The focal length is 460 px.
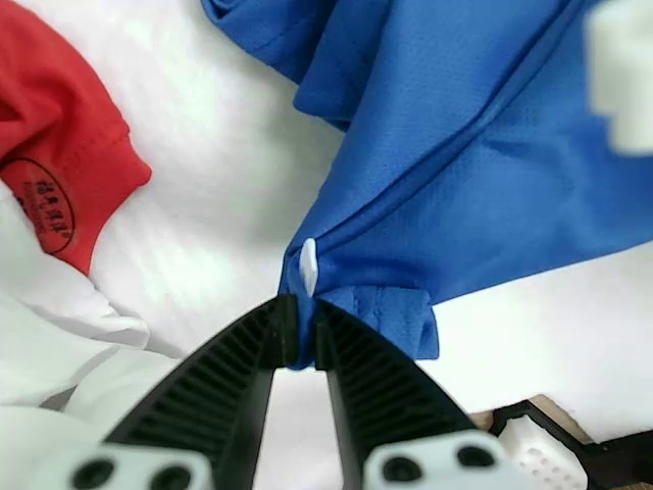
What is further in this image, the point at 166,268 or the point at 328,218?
the point at 166,268

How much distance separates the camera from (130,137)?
0.15m

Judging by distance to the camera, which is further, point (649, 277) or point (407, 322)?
point (649, 277)

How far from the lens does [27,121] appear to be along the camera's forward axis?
124 millimetres

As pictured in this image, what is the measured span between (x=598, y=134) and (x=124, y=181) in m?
0.15

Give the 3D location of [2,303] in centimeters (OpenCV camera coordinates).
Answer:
(-9.3, 1.7, 13.2)

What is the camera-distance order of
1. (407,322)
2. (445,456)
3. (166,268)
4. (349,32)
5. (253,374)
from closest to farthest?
(445,456) < (253,374) < (349,32) < (407,322) < (166,268)

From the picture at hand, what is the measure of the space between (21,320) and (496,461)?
0.441 ft

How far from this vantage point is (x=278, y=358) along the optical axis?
4.69 inches

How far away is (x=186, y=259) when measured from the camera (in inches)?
6.78

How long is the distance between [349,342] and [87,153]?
0.10 m

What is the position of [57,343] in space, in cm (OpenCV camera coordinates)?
(-8.6, 3.2, 14.7)

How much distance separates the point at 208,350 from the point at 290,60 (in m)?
0.08

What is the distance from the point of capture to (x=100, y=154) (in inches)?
5.49

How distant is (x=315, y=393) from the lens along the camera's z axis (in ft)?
0.69

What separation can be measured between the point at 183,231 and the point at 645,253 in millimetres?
179

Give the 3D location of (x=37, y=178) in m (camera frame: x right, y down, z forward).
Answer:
(-0.086, -0.020, 0.137)

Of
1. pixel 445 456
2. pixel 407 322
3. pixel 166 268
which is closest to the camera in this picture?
pixel 445 456

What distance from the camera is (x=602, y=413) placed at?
0.758ft

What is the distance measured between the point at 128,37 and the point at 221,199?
0.184 feet

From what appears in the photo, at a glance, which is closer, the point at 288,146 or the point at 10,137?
the point at 10,137

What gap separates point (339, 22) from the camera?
122 millimetres

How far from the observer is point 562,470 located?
227mm
